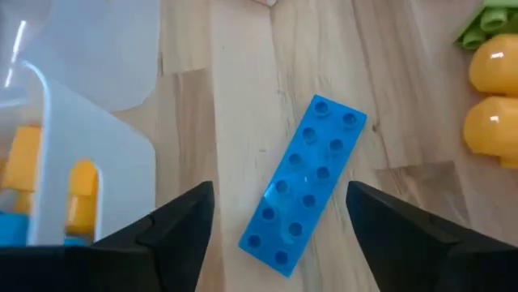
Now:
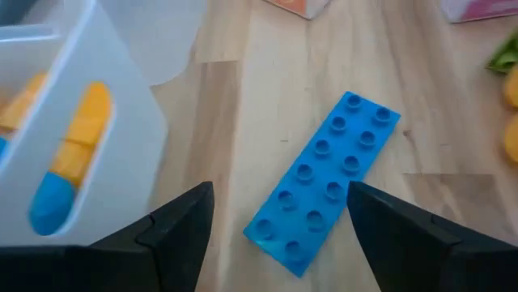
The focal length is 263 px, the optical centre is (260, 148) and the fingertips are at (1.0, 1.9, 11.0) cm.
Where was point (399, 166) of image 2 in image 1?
[369, 163]
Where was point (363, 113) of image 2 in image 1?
[332, 118]
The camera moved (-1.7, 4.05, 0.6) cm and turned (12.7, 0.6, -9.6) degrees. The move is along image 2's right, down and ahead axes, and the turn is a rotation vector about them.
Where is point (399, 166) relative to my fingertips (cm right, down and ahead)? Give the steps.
Same point in image 1: (369, 163)
Lens distortion: small
Corrected for the turn = (369, 163) rotated by (-12.7, -0.6, 9.6) degrees = (362, 242)
Parallax in y = 242 − 166 = 76 px
Pixels from centre = 242 − 148 = 94 px
Depth = (focal length × move down − pixels from centre × move ahead) ÷ parallax = (263 × 4.05 − 94 × 0.6) ÷ 76 = (1065.15 − 56.4) ÷ 76 = 1008.75 ÷ 76 = 13.3 cm
Right of the camera = (x − centre x) × depth ÷ focal length = (399 − 260) × 13.3 ÷ 263 = 7.0 cm
Down from the camera = (y − centre y) × depth ÷ focal length = (166 − 148) × 13.3 ÷ 263 = 0.9 cm
From the fingertips = (right, down, depth) − fingertips = (7.0, 0.9, 13.3) − (1.0, 1.9, 11.0) = (6.0, -1.0, 2.3) cm
Between the fingers? no
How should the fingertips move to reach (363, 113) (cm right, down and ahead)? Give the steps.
Same point in image 1: (332, 118)
Lens distortion: small
Corrected for the turn = (332, 118) rotated by (-12.7, -0.6, 9.6) degrees = (328, 189)
Parallax in y = 189 − 113 = 76 px
Pixels from centre = 189 − 148 = 41 px
Depth = (focal length × move down − pixels from centre × move ahead) ÷ parallax = (263 × 4.05 − 41 × 0.6) ÷ 76 = (1065.15 − 24.6) ÷ 76 = 1040.55 ÷ 76 = 13.7 cm
Right of the camera = (x − centre x) × depth ÷ focal length = (363 − 260) × 13.7 ÷ 263 = 5.4 cm
Down from the camera = (y − centre y) × depth ÷ focal length = (113 − 148) × 13.7 ÷ 263 = -1.8 cm
From the fingertips = (right, down, depth) − fingertips = (5.4, -1.8, 13.7) − (1.0, 1.9, 11.0) = (4.4, -3.7, 2.7) cm
Between the fingers? no
